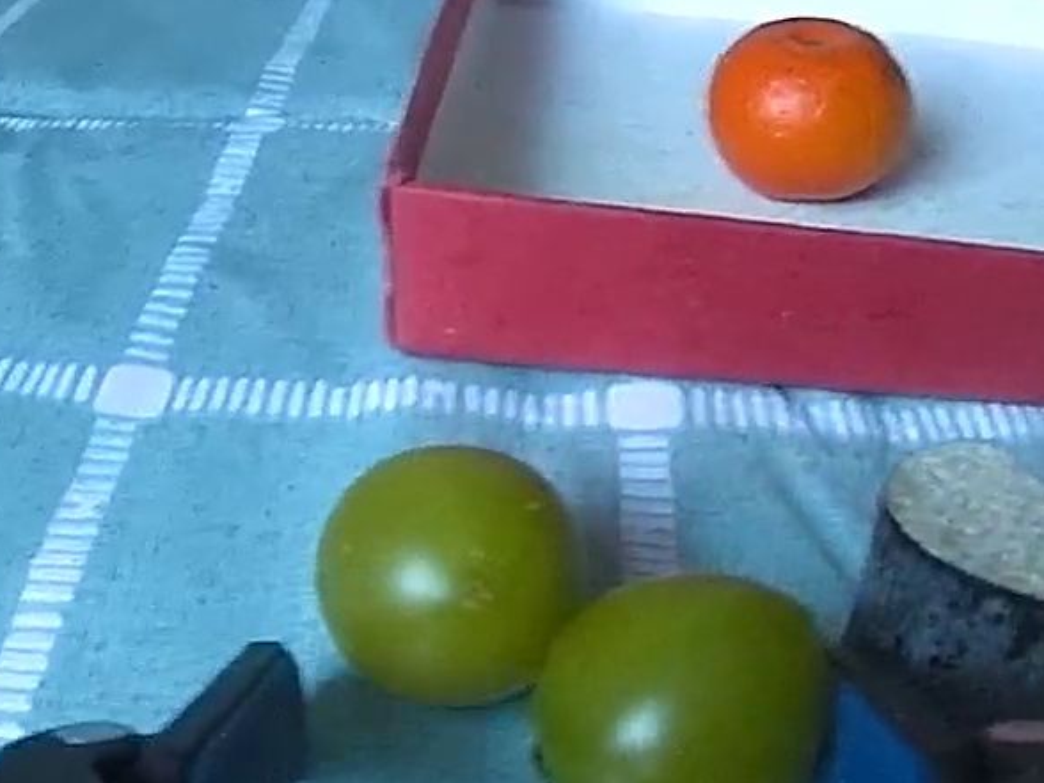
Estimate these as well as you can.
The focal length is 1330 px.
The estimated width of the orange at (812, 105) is 0.044 m.
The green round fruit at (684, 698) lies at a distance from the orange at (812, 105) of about 0.160 m.
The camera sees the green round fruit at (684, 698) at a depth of 0.140 m.
